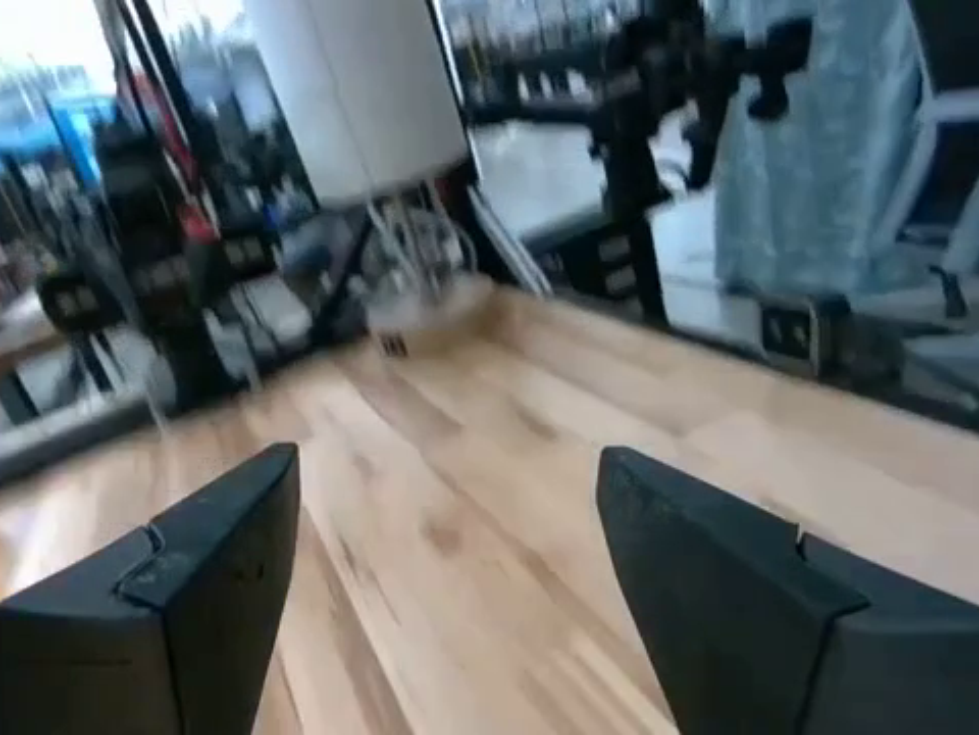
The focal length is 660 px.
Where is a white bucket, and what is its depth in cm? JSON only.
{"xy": [351, 92], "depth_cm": 60.3}
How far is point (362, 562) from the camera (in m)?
0.39
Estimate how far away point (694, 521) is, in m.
0.08
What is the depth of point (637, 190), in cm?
85.8
